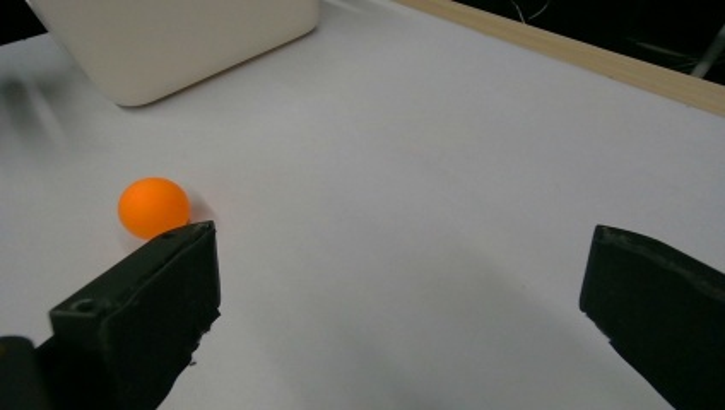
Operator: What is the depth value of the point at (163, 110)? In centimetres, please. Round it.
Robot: 34
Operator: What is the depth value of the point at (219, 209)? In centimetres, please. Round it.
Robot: 26
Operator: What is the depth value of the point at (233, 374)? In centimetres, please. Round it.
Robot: 18
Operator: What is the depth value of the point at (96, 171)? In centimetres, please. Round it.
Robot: 29
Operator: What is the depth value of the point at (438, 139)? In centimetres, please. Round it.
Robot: 29
